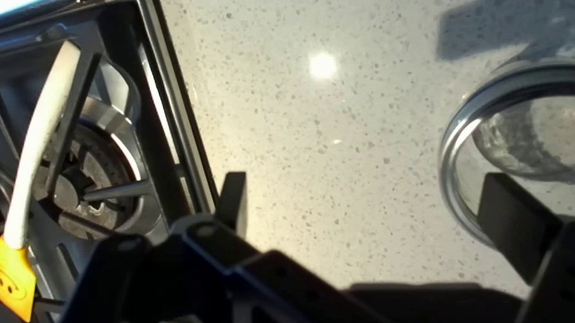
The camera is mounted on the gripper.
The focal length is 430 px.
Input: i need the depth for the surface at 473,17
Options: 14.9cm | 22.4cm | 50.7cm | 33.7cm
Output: 22.4cm
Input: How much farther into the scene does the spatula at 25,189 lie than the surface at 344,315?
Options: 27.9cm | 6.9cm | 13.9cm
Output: 27.9cm
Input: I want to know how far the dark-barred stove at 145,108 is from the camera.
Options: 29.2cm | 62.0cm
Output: 29.2cm
